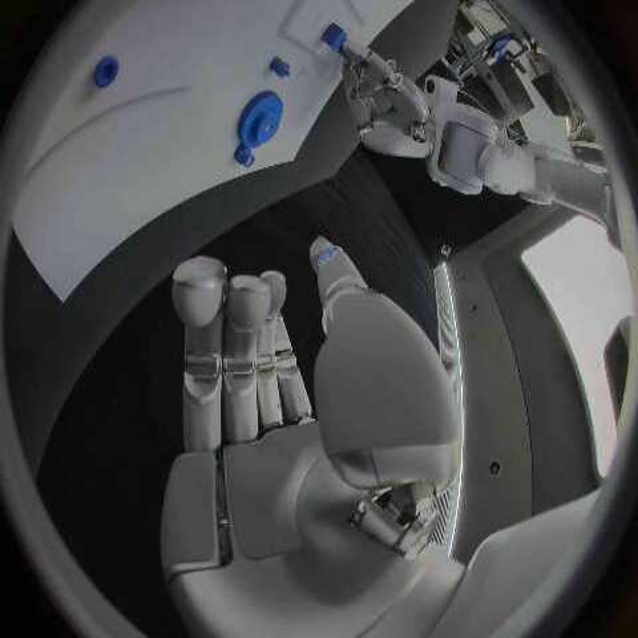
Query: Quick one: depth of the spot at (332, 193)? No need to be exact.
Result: It's 1.2 metres away.
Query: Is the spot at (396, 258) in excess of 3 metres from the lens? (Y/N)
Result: N.
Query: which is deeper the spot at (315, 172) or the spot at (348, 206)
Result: Farther: the spot at (348, 206)
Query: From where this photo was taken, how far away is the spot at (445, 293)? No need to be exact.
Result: I'd estimate 2.1 metres.
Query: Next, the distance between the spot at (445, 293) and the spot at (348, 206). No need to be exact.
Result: That's roughly 1.8 metres.
